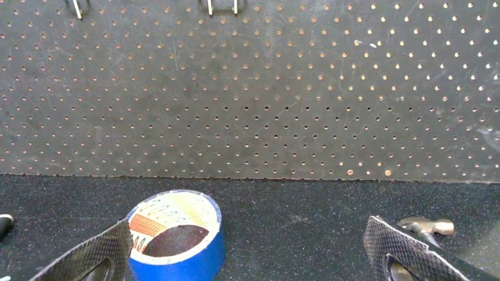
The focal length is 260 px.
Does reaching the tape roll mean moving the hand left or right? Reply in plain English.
Left, I think.
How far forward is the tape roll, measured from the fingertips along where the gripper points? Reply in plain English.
The tape roll: 13.7 cm.
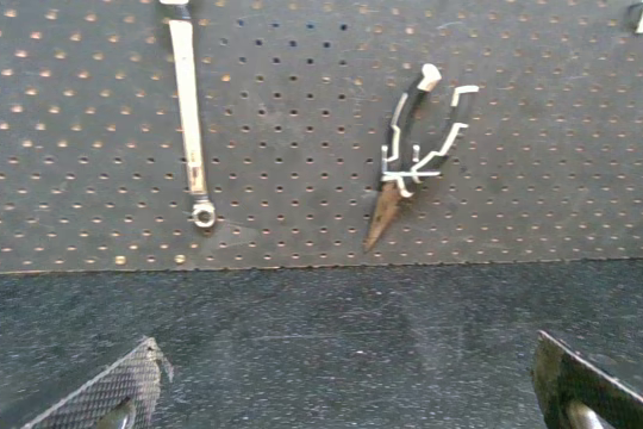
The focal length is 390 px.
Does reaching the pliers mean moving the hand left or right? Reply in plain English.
Right, I think.
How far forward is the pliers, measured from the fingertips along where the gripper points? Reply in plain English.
The pliers: 25.5 cm.
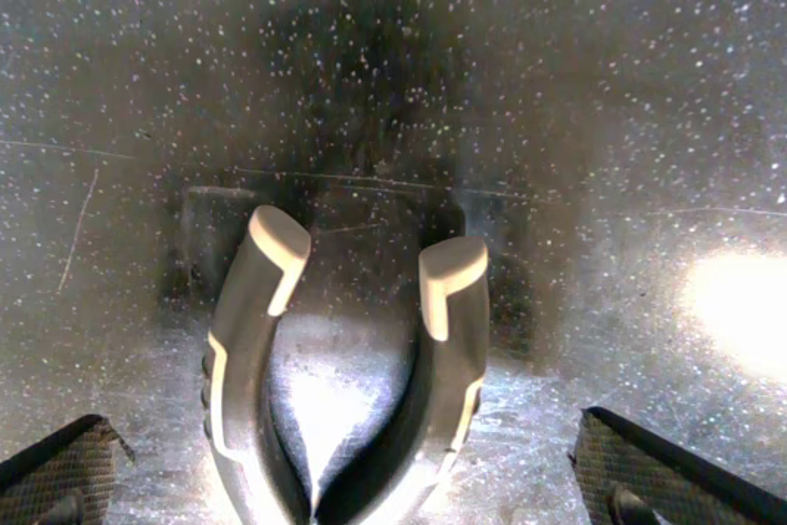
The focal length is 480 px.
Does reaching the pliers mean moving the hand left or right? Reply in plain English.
Right, I think.
